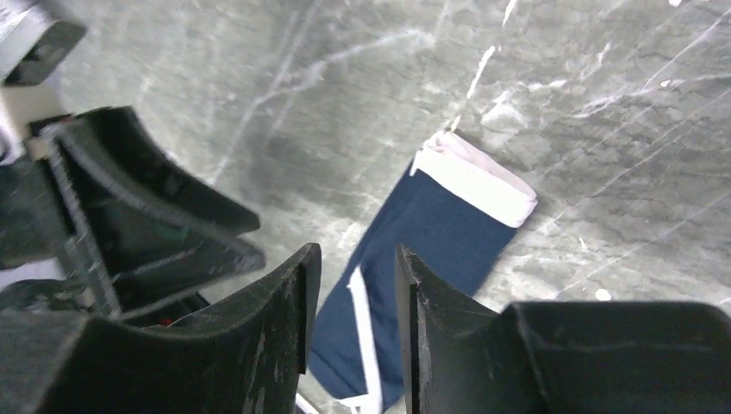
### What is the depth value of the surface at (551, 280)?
Around 21.4 cm

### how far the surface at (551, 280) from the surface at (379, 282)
Around 11.0 cm

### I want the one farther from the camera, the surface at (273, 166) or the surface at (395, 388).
The surface at (273, 166)

